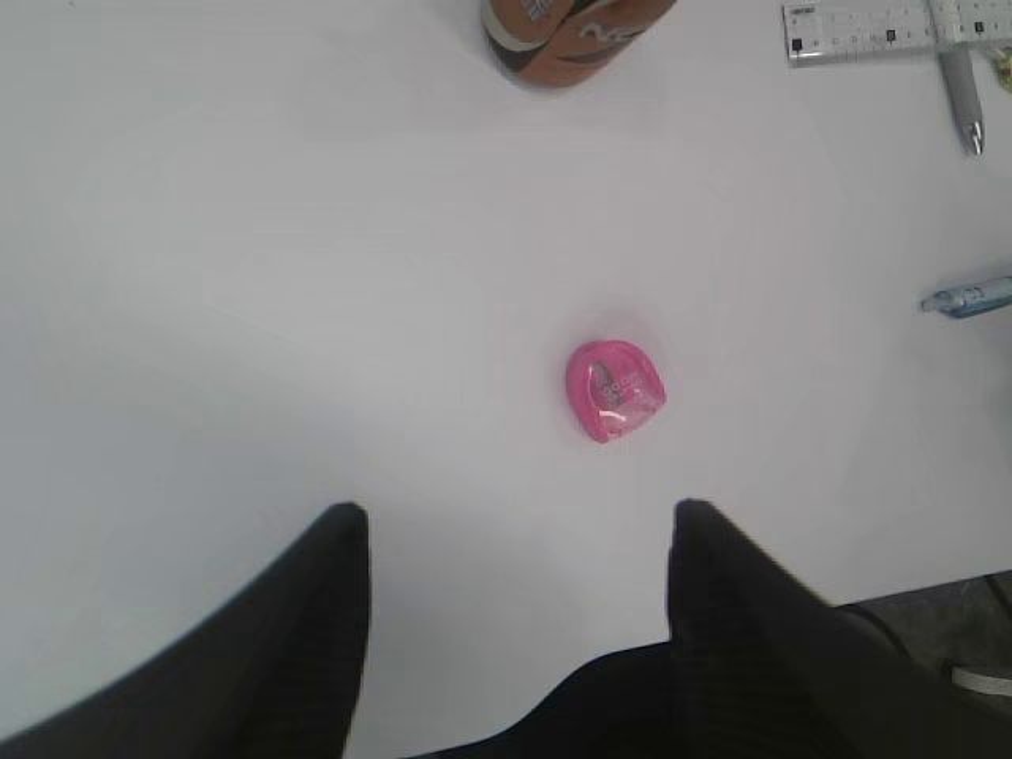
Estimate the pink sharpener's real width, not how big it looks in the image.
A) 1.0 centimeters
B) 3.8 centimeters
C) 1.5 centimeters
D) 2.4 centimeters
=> B
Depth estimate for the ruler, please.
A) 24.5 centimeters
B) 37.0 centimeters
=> B
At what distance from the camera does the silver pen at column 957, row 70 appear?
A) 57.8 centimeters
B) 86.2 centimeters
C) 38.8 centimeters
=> C
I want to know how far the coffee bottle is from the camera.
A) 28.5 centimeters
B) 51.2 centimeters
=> A
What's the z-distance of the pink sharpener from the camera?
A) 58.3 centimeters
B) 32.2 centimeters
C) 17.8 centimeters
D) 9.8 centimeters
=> B
